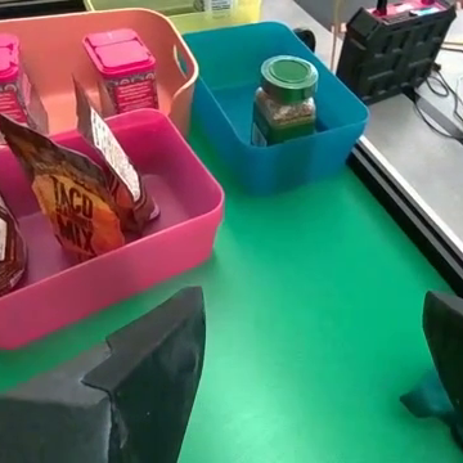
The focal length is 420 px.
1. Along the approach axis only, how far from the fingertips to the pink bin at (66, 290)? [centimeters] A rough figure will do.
13 centimetres
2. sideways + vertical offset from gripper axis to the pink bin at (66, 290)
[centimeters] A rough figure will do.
Left by 14 centimetres, down by 7 centimetres
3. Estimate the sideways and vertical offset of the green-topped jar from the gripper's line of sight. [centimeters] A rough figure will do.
Left by 1 centimetre / up by 2 centimetres
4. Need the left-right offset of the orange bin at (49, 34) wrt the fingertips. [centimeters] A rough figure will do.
Left by 23 centimetres
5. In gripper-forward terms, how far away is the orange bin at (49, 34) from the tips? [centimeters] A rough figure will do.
34 centimetres
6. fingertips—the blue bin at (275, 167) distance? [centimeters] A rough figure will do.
26 centimetres
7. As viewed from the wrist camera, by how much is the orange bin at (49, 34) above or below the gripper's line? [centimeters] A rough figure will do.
Up by 10 centimetres
